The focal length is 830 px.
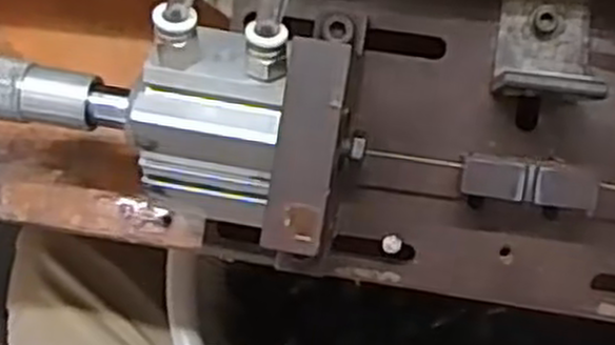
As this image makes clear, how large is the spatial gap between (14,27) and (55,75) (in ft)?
0.31

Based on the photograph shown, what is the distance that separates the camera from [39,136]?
0.38m

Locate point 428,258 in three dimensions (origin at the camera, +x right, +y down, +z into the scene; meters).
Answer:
(0.050, 0.035, 0.338)

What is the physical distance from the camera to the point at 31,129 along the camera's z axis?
38.4 cm

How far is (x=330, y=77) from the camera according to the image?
268 millimetres

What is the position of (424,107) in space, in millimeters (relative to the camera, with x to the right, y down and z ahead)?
(48, -26, 334)

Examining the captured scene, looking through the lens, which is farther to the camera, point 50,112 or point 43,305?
point 43,305

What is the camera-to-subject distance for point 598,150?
32.2 centimetres

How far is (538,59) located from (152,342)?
32.2 cm

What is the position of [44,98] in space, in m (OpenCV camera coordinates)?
(-0.097, -0.027, 0.313)

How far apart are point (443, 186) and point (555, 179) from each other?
5.0cm

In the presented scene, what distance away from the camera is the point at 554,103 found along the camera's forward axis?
1.077ft

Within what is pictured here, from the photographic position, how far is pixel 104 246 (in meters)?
0.55

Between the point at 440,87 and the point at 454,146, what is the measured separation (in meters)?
0.02

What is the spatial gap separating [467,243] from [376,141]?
0.06m

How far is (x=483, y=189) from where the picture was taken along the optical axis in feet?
0.99

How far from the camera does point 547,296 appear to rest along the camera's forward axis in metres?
0.33

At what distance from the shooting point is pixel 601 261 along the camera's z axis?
330 mm

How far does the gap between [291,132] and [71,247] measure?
0.32m
